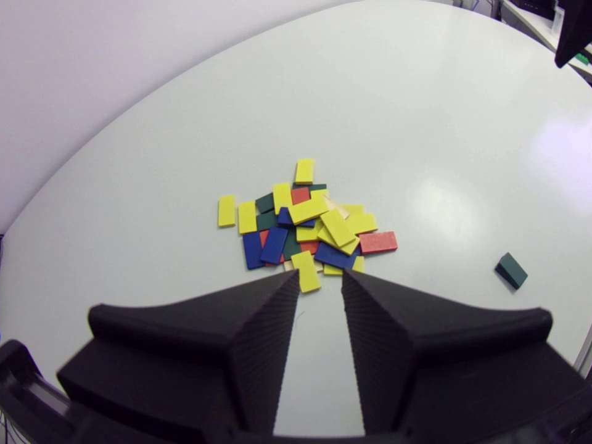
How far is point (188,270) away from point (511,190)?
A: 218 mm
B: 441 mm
B
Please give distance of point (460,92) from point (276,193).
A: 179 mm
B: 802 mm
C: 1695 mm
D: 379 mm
D
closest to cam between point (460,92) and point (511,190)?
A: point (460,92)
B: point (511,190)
B
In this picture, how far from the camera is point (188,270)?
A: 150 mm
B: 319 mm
B
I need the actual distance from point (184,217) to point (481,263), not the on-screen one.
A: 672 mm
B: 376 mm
B
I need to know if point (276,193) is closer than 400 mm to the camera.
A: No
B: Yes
B
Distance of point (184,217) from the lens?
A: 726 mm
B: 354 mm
B
